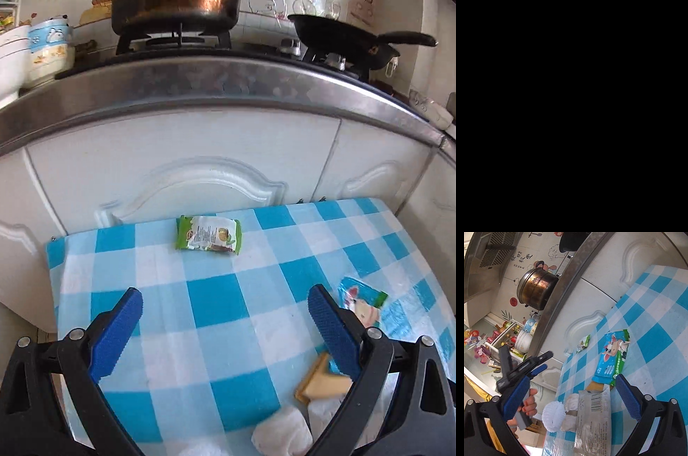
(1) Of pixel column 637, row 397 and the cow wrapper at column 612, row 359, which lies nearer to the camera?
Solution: The nearer one is pixel column 637, row 397.
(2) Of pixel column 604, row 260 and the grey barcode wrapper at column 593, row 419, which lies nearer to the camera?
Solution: The nearer one is the grey barcode wrapper at column 593, row 419.
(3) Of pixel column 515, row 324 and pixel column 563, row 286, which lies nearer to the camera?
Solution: The nearer one is pixel column 563, row 286.
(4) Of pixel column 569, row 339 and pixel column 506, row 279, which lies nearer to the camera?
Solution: The nearer one is pixel column 569, row 339.
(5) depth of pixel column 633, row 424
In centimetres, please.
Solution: Its depth is about 9.5 centimeters.
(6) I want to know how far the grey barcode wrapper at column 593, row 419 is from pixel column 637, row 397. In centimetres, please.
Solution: Approximately 10.6 centimeters.
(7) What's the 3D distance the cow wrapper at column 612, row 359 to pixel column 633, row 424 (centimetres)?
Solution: Looks like 12.6 centimeters.
